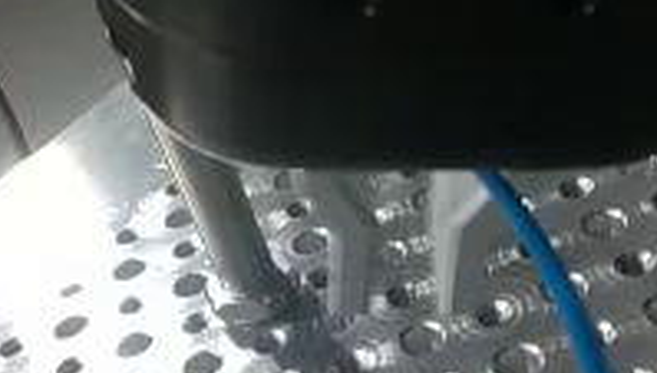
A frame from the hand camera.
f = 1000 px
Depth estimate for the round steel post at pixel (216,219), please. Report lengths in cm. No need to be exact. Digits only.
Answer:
19
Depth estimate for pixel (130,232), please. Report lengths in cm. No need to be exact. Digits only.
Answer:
25
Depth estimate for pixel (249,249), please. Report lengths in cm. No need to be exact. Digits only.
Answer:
20
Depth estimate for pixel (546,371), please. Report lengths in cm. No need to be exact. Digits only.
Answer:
17
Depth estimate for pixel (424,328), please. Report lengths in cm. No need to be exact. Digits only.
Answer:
19
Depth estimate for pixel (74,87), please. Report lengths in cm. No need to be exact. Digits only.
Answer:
209
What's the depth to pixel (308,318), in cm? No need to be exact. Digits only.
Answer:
20
